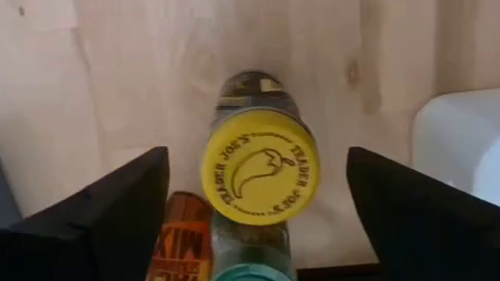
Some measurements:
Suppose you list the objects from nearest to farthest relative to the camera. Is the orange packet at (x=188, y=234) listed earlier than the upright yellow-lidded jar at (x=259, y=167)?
no
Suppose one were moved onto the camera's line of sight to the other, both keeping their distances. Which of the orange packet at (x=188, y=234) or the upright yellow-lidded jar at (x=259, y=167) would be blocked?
the orange packet
